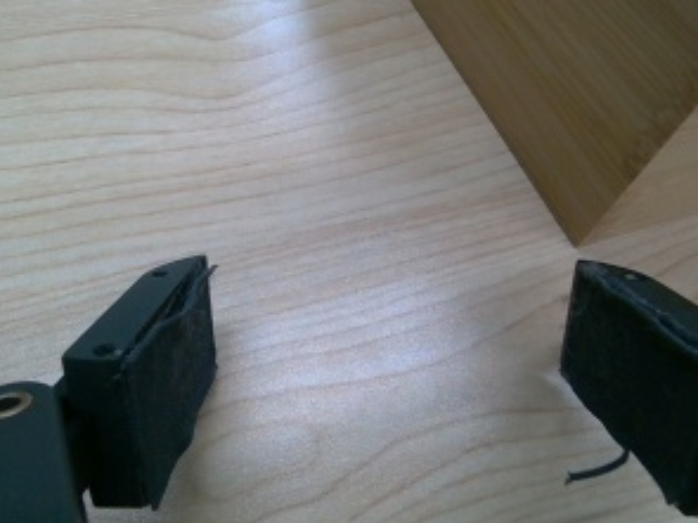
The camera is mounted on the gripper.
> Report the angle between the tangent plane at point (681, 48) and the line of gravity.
1 degree
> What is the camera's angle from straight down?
30 degrees
